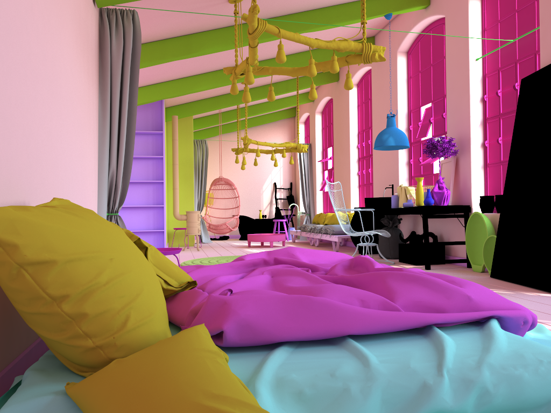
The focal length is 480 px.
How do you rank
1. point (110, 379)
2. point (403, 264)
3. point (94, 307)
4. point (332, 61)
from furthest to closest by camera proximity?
point (403, 264) → point (332, 61) → point (94, 307) → point (110, 379)

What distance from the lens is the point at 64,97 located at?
310cm

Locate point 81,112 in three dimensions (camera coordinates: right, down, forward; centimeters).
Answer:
(-149, -77, 368)

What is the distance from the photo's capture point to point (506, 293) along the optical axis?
424 cm

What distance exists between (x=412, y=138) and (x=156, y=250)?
6678 millimetres

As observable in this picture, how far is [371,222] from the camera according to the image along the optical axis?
8.33 meters

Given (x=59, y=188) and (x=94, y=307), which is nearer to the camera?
(x=94, y=307)

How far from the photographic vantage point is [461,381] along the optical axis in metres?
1.61

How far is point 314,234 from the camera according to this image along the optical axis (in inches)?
406

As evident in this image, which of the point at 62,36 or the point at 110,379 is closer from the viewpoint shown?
the point at 110,379

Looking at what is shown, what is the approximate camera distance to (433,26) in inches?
294

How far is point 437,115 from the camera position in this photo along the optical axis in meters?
7.40

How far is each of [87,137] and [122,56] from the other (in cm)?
109

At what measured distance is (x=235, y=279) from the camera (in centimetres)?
257

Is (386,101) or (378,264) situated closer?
(378,264)

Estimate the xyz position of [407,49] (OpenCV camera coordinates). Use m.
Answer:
(2.27, -2.81, 8.23)

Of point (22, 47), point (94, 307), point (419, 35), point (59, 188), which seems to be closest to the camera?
point (94, 307)

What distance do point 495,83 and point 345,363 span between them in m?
5.55

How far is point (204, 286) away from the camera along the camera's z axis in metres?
2.26

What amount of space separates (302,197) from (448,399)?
11.8 meters

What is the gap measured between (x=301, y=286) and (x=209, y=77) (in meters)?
7.00

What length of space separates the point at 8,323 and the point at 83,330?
2.55 feet

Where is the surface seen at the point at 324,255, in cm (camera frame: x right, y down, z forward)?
(35, 31, 339)
